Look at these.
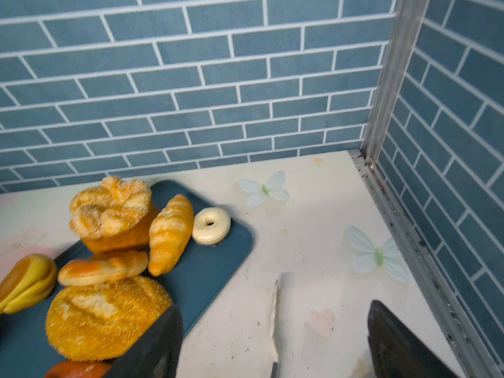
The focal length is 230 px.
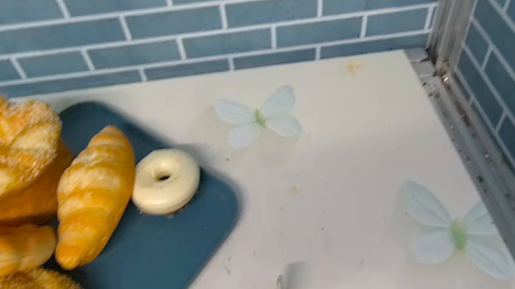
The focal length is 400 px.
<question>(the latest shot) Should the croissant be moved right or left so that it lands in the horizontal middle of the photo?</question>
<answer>Right</answer>
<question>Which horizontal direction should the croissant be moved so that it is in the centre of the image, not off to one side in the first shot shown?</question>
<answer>Right</answer>
